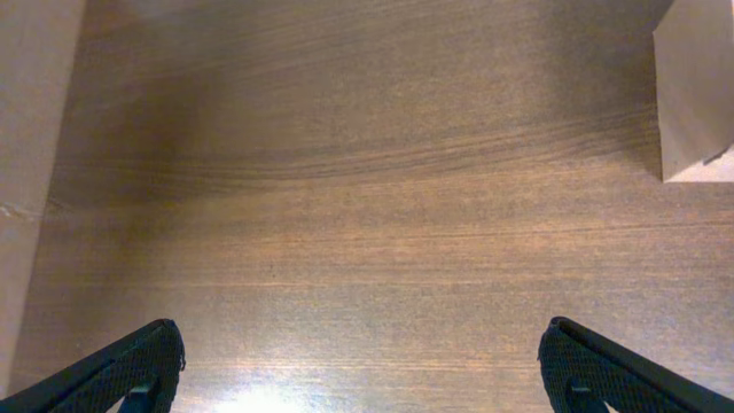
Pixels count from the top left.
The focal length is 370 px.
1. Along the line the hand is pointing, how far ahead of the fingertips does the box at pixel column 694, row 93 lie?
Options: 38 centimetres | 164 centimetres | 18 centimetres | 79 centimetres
18 centimetres
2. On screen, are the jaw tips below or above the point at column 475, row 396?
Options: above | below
above
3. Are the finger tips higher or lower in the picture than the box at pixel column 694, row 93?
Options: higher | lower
lower
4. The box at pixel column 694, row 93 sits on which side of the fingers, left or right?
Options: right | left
right
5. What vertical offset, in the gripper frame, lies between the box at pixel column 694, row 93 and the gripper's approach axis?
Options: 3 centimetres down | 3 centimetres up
3 centimetres up
